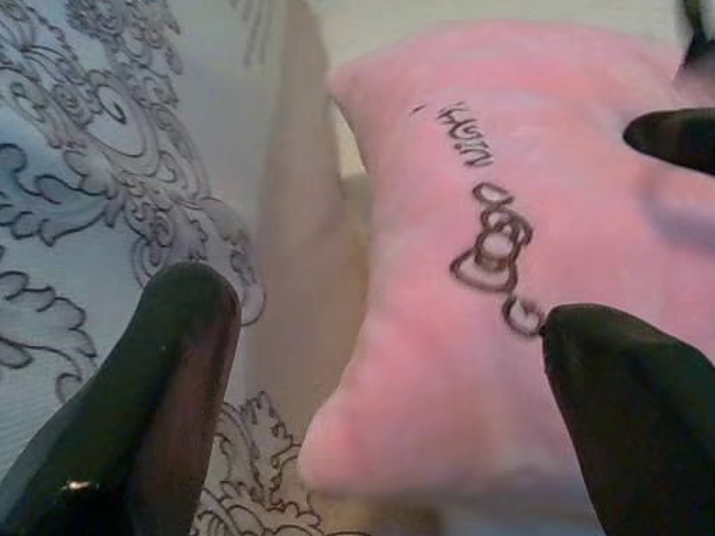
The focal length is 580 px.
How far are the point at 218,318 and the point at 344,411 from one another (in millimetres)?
109

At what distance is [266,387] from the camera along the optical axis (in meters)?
0.26

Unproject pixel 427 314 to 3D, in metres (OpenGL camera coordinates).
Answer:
(0.023, -0.016, -0.192)

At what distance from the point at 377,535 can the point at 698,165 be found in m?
0.19

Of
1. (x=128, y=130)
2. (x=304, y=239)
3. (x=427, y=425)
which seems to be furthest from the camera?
(x=304, y=239)

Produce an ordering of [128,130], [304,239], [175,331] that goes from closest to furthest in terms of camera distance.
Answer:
1. [175,331]
2. [128,130]
3. [304,239]

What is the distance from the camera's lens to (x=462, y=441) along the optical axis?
18.1 cm

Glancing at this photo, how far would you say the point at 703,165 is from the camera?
0.736 ft

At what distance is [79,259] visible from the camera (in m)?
0.20

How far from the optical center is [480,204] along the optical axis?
21.1cm

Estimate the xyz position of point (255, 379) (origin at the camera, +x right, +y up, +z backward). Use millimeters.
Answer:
(-47, -51, -262)

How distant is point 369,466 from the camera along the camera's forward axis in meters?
0.19

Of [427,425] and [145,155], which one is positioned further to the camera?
[145,155]

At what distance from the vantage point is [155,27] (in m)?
0.38

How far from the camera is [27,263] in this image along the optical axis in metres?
0.17

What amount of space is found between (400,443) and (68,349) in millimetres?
108

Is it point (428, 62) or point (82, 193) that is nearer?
point (82, 193)

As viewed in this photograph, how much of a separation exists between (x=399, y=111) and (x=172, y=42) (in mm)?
194

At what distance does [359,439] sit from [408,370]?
0.03 m

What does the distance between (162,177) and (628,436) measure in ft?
0.86

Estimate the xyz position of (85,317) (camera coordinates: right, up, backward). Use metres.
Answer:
(-0.091, -0.016, -0.188)

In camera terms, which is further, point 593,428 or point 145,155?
point 145,155

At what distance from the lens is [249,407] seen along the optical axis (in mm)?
247
